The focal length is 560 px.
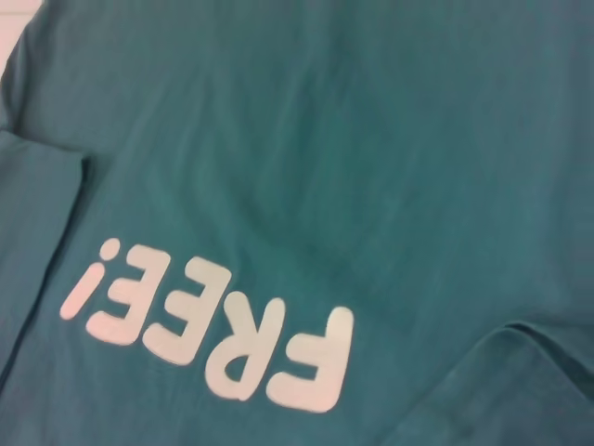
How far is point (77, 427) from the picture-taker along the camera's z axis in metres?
0.282

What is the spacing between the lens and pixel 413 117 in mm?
294

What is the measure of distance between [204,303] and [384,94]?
0.485 ft

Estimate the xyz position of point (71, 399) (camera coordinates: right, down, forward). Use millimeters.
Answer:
(-118, 89, 291)

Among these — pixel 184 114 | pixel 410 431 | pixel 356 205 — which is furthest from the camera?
pixel 184 114

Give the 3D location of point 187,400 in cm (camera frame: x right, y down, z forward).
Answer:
(-5.4, 8.2, 26.6)

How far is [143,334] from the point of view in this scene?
0.292 m

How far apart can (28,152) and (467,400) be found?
326mm

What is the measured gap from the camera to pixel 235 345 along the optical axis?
27.1 cm

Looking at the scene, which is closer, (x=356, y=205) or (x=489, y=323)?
(x=489, y=323)

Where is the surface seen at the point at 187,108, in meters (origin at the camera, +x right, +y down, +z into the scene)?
(-0.073, -0.075, 0.358)

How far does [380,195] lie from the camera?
0.279 meters

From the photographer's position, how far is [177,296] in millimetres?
296

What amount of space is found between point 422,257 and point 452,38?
13.0cm

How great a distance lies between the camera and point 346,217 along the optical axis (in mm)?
280

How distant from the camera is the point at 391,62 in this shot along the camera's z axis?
12.46 inches

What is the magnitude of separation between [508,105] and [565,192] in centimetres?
5.6

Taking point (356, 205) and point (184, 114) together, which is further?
point (184, 114)

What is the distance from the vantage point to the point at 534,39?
289 millimetres

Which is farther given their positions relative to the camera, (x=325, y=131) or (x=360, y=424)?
(x=325, y=131)

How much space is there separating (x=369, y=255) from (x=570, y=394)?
100 millimetres

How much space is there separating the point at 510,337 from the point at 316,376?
0.083 m

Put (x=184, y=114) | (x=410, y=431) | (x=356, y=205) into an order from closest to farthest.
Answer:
(x=410, y=431) < (x=356, y=205) < (x=184, y=114)
